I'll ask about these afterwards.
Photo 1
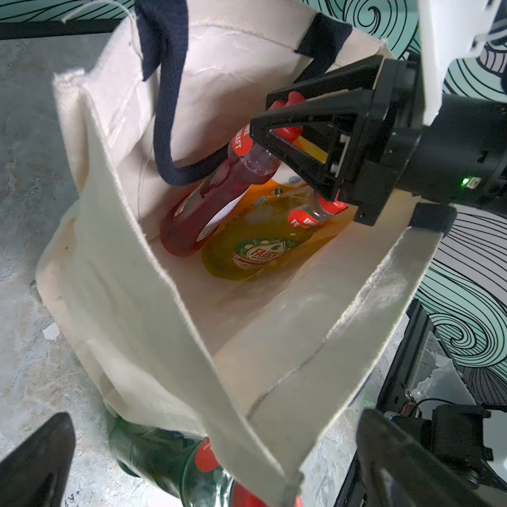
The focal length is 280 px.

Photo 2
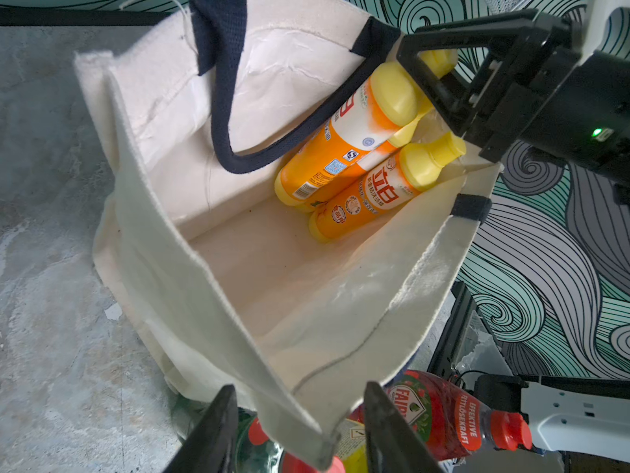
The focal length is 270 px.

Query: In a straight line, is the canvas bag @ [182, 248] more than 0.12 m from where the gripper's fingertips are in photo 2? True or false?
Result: false
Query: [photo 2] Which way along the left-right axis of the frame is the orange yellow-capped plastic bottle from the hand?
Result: right
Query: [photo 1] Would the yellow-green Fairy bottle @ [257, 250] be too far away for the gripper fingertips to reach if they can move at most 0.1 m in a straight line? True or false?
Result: true
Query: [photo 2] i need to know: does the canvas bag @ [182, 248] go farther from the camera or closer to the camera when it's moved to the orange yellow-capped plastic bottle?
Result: farther
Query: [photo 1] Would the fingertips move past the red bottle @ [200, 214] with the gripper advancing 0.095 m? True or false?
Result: false
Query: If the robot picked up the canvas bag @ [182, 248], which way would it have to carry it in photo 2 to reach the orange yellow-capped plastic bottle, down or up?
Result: up
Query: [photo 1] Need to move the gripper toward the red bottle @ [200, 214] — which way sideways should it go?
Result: left
